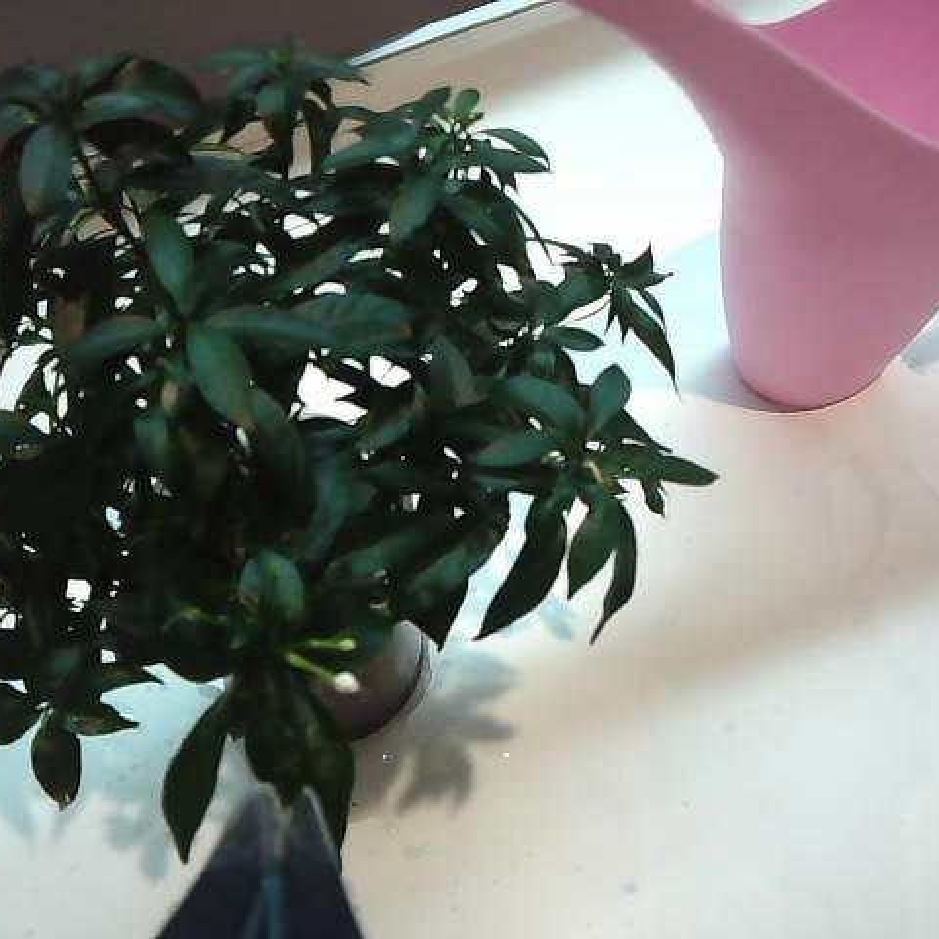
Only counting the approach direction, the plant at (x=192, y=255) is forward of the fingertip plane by 10.4 cm.
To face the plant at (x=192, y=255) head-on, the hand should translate 2.5 cm left and 3.3 cm up.
